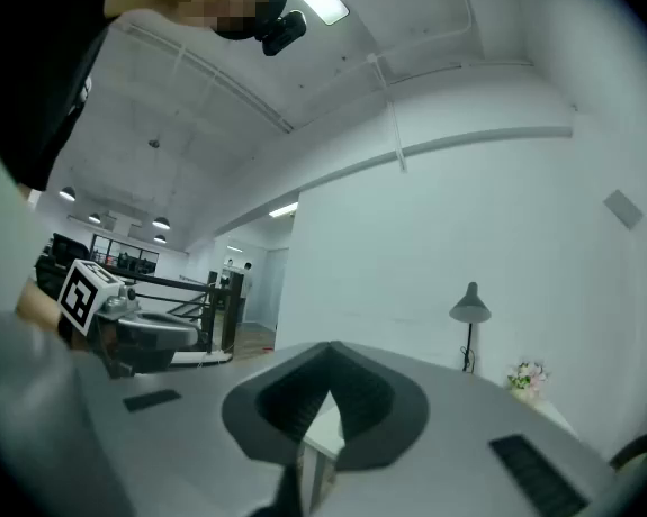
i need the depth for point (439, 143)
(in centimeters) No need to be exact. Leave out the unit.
87

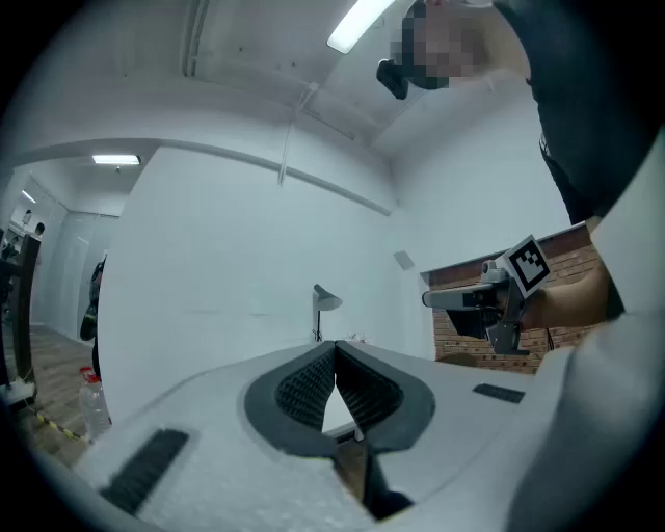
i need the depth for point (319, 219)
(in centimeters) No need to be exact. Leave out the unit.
124

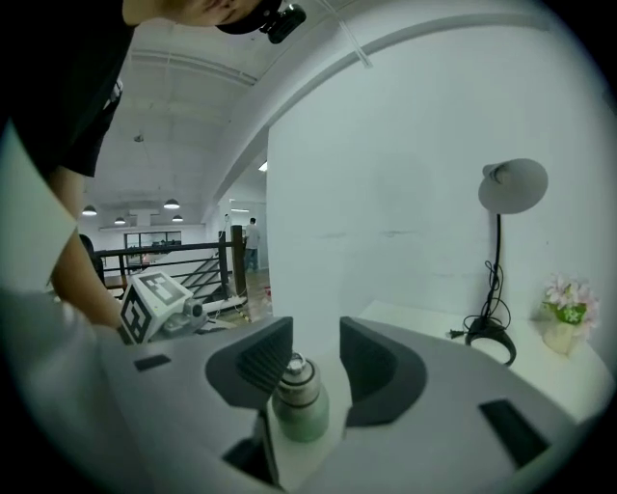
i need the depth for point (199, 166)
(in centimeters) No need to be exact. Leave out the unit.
350

